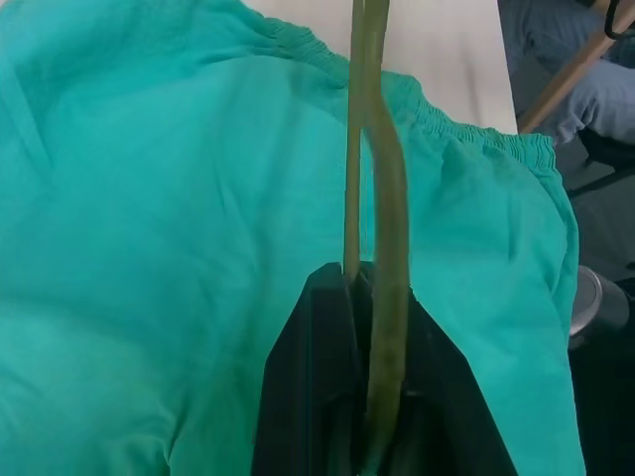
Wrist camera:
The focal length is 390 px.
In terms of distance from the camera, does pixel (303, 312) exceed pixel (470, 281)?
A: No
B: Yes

A

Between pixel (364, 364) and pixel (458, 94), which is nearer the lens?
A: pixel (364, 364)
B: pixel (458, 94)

A

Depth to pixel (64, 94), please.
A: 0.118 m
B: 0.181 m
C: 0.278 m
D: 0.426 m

B

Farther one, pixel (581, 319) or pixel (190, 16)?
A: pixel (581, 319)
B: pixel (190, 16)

A

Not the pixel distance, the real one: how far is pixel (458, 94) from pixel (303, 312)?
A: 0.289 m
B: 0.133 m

A

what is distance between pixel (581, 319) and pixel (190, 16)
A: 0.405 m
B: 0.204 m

A

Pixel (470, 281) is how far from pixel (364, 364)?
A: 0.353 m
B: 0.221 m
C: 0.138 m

C

